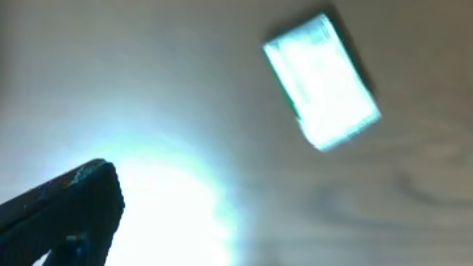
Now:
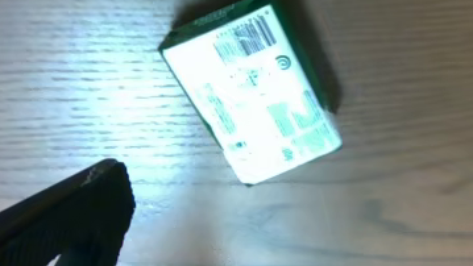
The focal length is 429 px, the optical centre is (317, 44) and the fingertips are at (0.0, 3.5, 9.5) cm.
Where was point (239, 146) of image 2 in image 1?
[312, 115]
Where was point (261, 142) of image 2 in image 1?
[328, 111]
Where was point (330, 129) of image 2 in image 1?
[372, 104]
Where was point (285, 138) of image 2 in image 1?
[343, 109]
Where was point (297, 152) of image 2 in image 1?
[352, 121]
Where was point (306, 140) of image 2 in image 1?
[357, 111]
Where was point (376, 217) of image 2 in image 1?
[405, 189]
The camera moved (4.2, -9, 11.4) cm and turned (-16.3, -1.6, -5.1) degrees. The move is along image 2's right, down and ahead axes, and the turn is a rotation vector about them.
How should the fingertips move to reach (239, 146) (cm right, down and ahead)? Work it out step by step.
In image 1: (312, 115)
Lens distortion: small
Without the rotation = (312, 115) rotated by (16.3, 1.6, 5.1) degrees = (323, -8)
Parallax in y = -8 − 146 = -154 px
Pixels from centre = -8 − 44 = -52 px
Depth = (focal length × move down − pixels from centre × move ahead) / parallax = (429 × (-9) − (-52) × 11.4) / (-154) = (-3861 − (-592.8)) / (-154) = -3268.2 / (-154) = 21.2 cm
Right of the camera = (x − centre x) × depth / focal length = (239 − 317) × 21.2 / 429 = -3.9 cm
Down from the camera = (y − centre y) × depth / focal length = (146 − 44) × 21.2 / 429 = 5.0 cm
Offset = (right, down, depth) − fingertips = (-3.9, 5.0, 21.2) − (0.0, 3.5, 9.5) = (-3.9, 1.5, 11.7) cm
Between the fingers? no
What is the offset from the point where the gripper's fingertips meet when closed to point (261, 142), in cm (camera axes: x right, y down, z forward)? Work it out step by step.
In image 1: (328, 111)
Lens distortion: small
Without the rotation = (328, 111) rotated by (16.3, 1.6, 5.1) degrees = (339, -10)
Parallax in y = -10 − 142 = -152 px
Pixels from centre = -10 − 44 = -54 px
Depth = (focal length × move down − pixels from centre × move ahead) / parallax = (429 × (-9) − (-54) × 11.4) / (-152) = (-3861 − (-615.6)) / (-152) = -3245.4 / (-152) = 21.4 cm
Right of the camera = (x − centre x) × depth / focal length = (261 − 317) × 21.4 / 429 = -2.8 cm
Down from the camera = (y − centre y) × depth / focal length = (142 − 44) × 21.4 / 429 = 4.9 cm
Offset = (right, down, depth) − fingertips = (-2.8, 4.9, 21.4) − (0.0, 3.5, 9.5) = (-2.8, 1.4, 11.9) cm
Between the fingers? no
